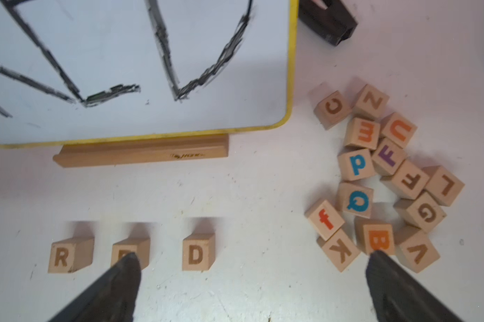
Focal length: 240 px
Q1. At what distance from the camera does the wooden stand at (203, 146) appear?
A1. 25.4 centimetres, roughly.

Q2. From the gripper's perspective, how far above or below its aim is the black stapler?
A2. 7.3 centimetres up in the wrist view.

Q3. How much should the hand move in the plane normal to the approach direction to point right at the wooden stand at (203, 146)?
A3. The alignment correction needed for the wooden stand at (203, 146) in the gripper frame is 6.1 centimetres left and 3.9 centimetres down.

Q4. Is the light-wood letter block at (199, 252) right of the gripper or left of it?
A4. Confirmed: left.

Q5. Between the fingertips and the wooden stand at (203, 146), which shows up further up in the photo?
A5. In the photo, the wooden stand at (203, 146) appears further up.

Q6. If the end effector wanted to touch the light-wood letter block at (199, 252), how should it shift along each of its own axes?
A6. It's 6.6 centimetres left, 13.9 centimetres down and 11.3 centimetres forward.

